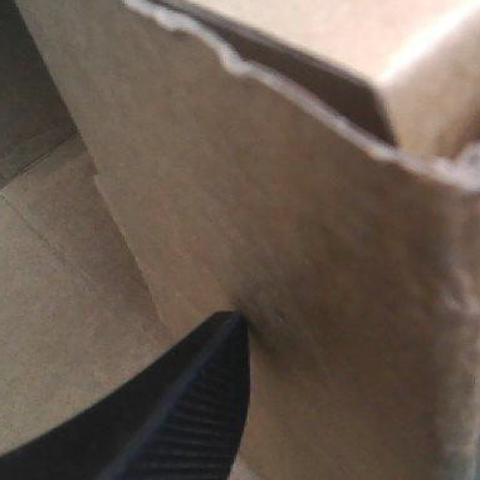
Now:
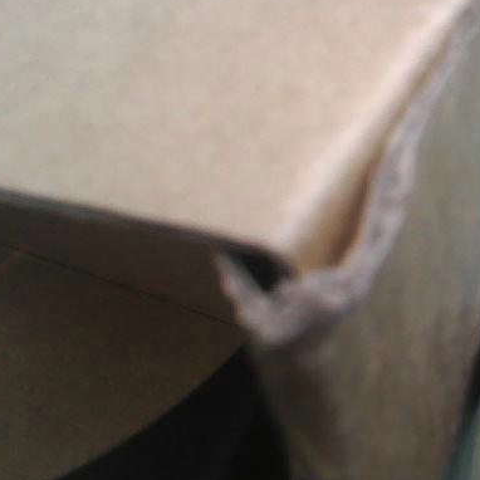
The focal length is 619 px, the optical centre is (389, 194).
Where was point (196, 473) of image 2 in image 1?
on the gripper
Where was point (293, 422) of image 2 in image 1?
on the gripper
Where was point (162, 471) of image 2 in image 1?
on the gripper
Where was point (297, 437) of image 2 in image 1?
on the gripper
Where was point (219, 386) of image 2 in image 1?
on the gripper
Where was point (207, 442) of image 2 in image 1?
on the gripper
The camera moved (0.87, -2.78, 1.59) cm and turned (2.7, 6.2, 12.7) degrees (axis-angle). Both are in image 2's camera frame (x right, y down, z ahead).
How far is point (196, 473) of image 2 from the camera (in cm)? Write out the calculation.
In image 1: it moves with the camera, so can't triangulate
Depth ≈ 6.8 cm
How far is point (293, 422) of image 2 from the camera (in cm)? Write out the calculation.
In image 1: it moves with the camera, so can't triangulate
Depth ≈ 6.8 cm
